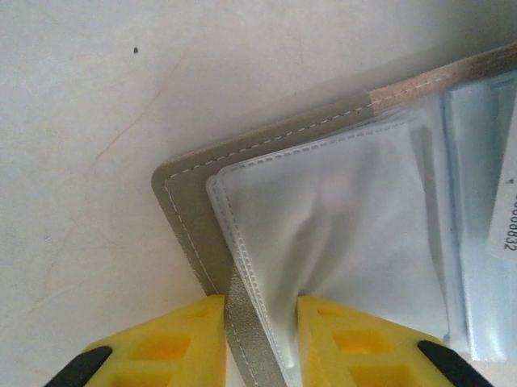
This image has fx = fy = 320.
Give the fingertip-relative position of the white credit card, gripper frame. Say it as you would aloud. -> right: six centimetres, up: three centimetres, forward: zero centimetres
